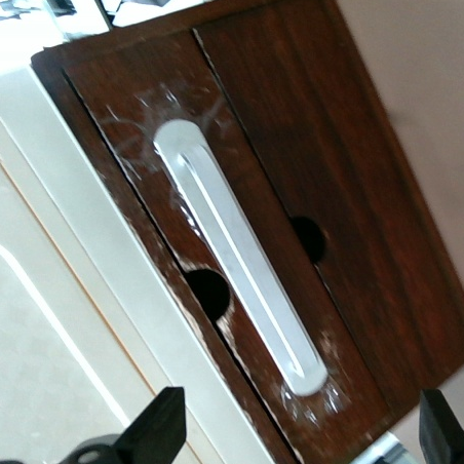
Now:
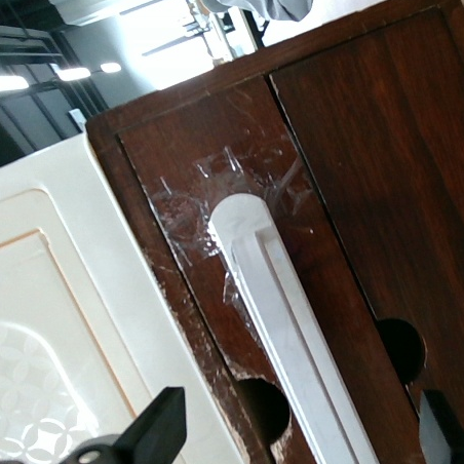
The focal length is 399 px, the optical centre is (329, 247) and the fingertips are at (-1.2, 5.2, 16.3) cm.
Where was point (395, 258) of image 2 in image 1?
[300, 171]
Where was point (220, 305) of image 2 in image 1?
[167, 210]
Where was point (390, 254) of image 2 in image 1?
[296, 168]
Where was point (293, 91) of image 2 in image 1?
[213, 43]
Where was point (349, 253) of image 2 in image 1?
[267, 168]
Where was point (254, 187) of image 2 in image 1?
[188, 116]
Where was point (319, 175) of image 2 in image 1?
[239, 108]
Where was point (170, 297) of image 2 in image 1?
[123, 205]
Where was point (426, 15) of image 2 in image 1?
out of view
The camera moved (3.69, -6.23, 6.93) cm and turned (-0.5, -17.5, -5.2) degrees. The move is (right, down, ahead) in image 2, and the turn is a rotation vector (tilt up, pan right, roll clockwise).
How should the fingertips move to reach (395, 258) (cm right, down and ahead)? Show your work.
Match in image 1: (300, 171)
Lens distortion: small
With the camera's turn undone = (300, 171) rotated by (0.5, 17.5, 5.2) degrees = (431, 168)
Parallax in y = 168 - 258 = -90 px
Pixels from centre = 168 - 247 = -79 px
Depth = (focal length * move down - pixels from centre * move ahead) / parallax = (399 * (-6.23) - (-79) * 6.93) / (-90) = (-2485.77 - (-547.47)) / (-90) = -1938.3 / (-90) = 21.5 cm
Right of the camera = (x - centre x) * depth / focal length = (395 - 329) * 21.5 / 399 = 3.6 cm
Down from the camera = (y - centre y) * depth / focal length = (258 - 247) * 21.5 / 399 = 0.6 cm
Offset = (right, down, depth) - fingertips = (3.6, 0.6, 21.5) - (-1.2, 5.2, 16.3) = (4.8, -4.6, 5.2) cm
Would closing now pinch that exact spot? no
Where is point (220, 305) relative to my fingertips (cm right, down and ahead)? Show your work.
Match in image 1: (167, 210)
Lens distortion: small
With the camera's turn undone = (167, 210) rotated by (0.5, 17.5, 5.2) degrees = (300, 201)
Parallax in y = 201 - 305 = -104 px
Pixels from centre = 201 - 247 = -46 px
Depth = (focal length * move down - pixels from centre * move ahead) / parallax = (399 * (-6.23) - (-46) * 6.93) / (-104) = (-2485.77 - (-318.78)) / (-104) = -2166.99 / (-104) = 20.8 cm
Right of the camera = (x - centre x) * depth / focal length = (220 - 329) * 20.8 / 399 = -5.7 cm
Down from the camera = (y - centre y) * depth / focal length = (305 - 247) * 20.8 / 399 = 3.0 cm
Offset = (right, down, depth) - fingertips = (-5.7, 3.0, 20.8) - (-1.2, 5.2, 16.3) = (-4.5, -2.2, 4.5) cm
Would closing now pinch that exact spot? no
